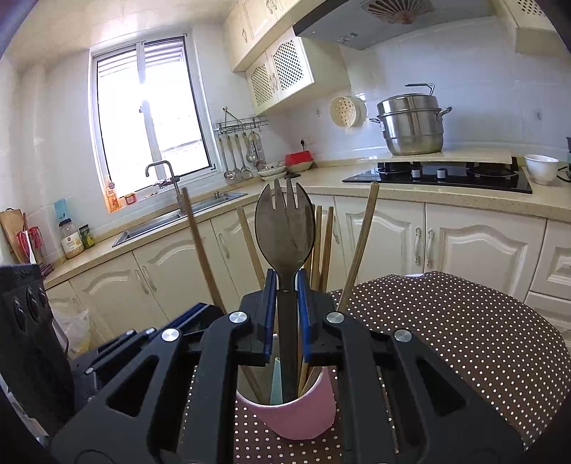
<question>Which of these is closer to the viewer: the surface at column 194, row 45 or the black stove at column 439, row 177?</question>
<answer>The black stove at column 439, row 177 sits closer.</answer>
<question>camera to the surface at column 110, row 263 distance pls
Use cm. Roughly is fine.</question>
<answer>The depth is 77 centimetres.</answer>
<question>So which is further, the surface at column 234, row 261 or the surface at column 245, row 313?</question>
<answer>I think the surface at column 234, row 261.</answer>
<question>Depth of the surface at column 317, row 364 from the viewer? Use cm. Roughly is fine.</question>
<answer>The depth is 7 centimetres.</answer>
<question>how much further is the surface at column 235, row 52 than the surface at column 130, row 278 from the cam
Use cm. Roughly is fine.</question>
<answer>49 centimetres behind.</answer>
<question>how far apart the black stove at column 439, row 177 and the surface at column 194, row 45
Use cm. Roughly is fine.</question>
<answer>194 centimetres</answer>
